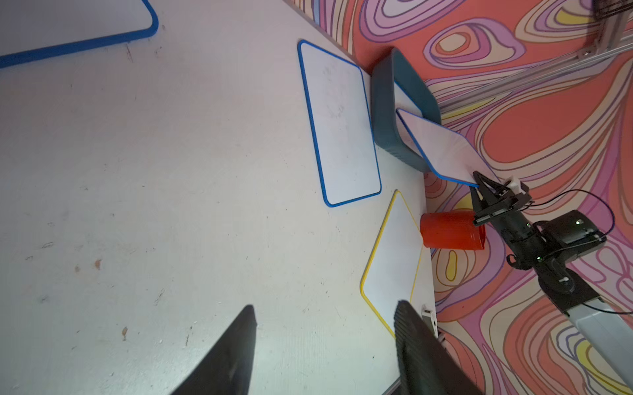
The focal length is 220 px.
**The blue-framed whiteboard @ (58,32) is on the left or the right of the end effector?**
Left.

**How far ahead of your fingertips is the blue-framed whiteboard @ (58,32), counting only the way the gripper faces?**
17.1 cm.

**Quick one: in the hand's frame, is the blue-framed whiteboard @ (58,32) up or down from the tool line, and how far?**
Up by 12.0 cm.

